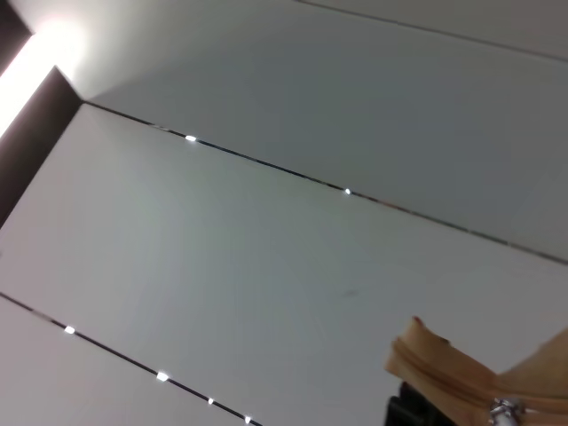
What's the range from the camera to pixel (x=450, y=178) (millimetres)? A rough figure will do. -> 759
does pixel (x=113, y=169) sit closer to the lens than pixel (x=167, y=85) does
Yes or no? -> no
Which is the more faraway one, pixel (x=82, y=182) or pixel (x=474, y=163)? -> pixel (x=82, y=182)
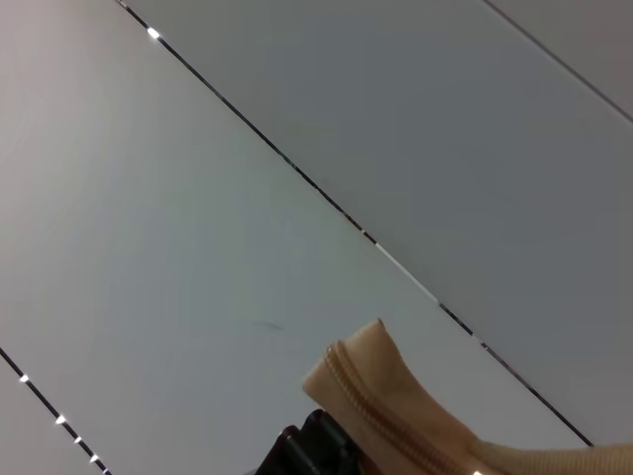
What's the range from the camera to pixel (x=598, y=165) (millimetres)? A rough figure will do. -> 526
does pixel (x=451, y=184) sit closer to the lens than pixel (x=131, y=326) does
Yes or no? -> yes
